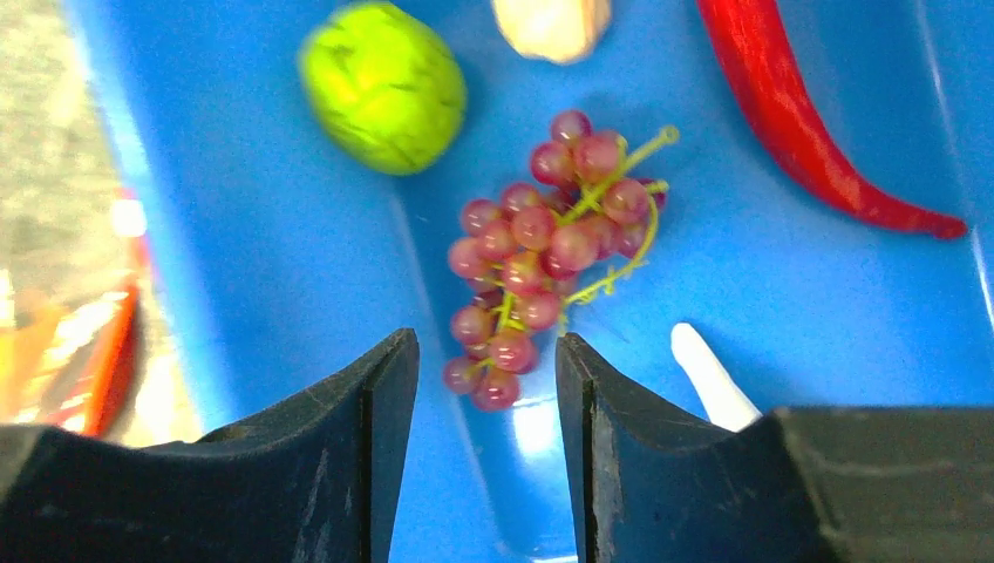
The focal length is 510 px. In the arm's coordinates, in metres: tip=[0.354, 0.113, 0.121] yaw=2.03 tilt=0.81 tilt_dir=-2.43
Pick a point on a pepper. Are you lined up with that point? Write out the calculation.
Pepper: at (743, 24)
Going straight down, the gripper lands at: (538, 307)
Gap right in the picture ≈ 0.079 m
Gap up in the picture ≈ 0.113 m
Picture right, in the arm's axes = (cos(yaw), sin(yaw)) = (cos(2.03), sin(2.03)) = (-0.443, 0.896)
Picture up, in the arm's axes = (-sin(yaw), cos(yaw)) = (-0.896, -0.443)
Move = gap right × picture right + gap up × picture up = 0.079 × (-0.443, 0.896) + 0.113 × (-0.896, -0.443) = (-0.136, 0.021) m
Target = tip + move = (0.354, 0.113) + (-0.136, 0.021) = (0.218, 0.134) m
Length of the move = √((-0.136)² + 0.021²) = 0.138 m
Lined up (within 0.02 m)? 0.138 ≥ 0.02, so no
